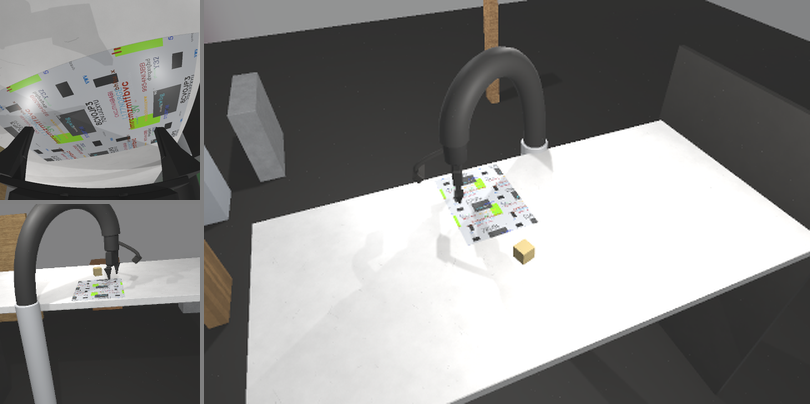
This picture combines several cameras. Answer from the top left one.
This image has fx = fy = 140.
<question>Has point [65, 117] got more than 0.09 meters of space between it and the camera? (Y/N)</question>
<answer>Y</answer>
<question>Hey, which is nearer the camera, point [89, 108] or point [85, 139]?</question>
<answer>point [89, 108]</answer>
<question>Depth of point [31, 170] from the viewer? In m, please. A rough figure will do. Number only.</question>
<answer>0.34</answer>
